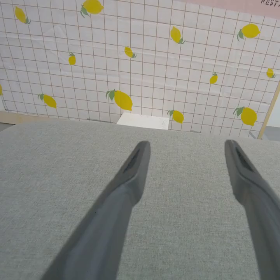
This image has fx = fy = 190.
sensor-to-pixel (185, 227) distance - 20.0 centimetres
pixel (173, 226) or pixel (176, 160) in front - Pixel (173, 226)
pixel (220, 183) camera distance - 24.8 centimetres
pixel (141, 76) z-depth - 80.7 centimetres
